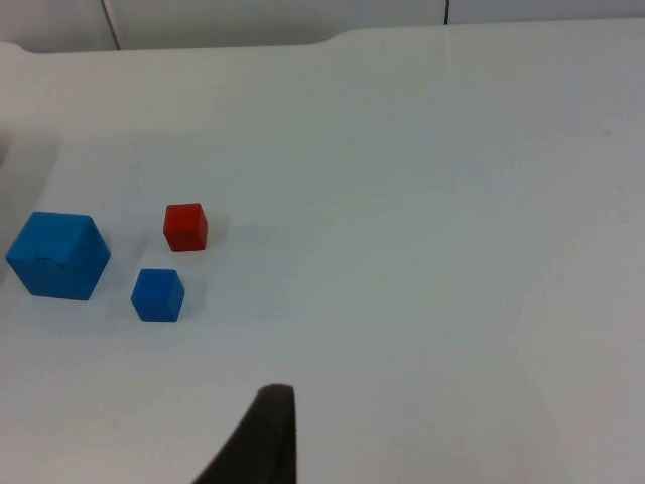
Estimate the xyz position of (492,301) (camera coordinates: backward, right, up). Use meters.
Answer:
(-0.471, 0.131, -0.033)

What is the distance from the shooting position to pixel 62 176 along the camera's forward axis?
23.44 inches

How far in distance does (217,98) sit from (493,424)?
442mm

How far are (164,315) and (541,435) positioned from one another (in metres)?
0.282

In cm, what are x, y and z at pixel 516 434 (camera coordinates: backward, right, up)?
(-40.3, 12.7, -11.4)

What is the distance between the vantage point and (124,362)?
458mm

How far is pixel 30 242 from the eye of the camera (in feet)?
1.546

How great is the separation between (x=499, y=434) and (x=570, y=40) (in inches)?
19.17

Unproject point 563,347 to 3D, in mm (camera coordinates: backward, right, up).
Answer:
(-442, 173, -63)

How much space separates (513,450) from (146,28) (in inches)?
24.67

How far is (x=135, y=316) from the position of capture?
48.4 cm

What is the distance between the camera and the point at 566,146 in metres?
0.580

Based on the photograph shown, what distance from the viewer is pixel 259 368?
446 mm

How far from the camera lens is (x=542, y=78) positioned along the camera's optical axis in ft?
2.134

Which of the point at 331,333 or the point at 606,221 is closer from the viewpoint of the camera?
the point at 331,333

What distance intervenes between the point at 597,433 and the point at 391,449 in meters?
0.133

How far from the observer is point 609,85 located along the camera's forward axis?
636mm

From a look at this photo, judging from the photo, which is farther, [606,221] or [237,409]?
[606,221]

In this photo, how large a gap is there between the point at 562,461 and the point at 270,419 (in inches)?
13.63

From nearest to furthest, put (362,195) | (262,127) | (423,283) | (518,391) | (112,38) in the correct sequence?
(518,391) < (423,283) < (362,195) < (262,127) < (112,38)

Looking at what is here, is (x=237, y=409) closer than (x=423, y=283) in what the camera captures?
Yes

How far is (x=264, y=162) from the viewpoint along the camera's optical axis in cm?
59.2

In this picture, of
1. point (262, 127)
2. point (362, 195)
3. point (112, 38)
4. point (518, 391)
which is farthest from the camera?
point (112, 38)
